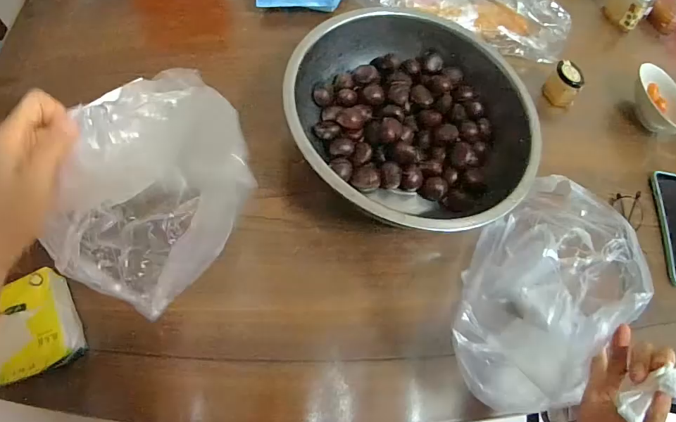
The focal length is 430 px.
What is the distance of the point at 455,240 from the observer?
46.2 cm

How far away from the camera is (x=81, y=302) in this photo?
0.369 meters

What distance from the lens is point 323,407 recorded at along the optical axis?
1.220ft

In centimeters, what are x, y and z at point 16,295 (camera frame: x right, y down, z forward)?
(-29.5, 8.0, 31.6)

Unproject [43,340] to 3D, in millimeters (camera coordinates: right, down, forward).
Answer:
(-256, 117, 304)

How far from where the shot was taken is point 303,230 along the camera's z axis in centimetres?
43.6

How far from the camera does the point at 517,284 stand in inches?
15.18

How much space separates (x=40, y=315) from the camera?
311 mm

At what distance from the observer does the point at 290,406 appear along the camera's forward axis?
0.367m

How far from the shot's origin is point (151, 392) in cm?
35.6

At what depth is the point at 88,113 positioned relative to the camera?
0.237 meters

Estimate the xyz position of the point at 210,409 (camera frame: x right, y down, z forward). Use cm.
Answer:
(-11.2, 18.7, 36.2)
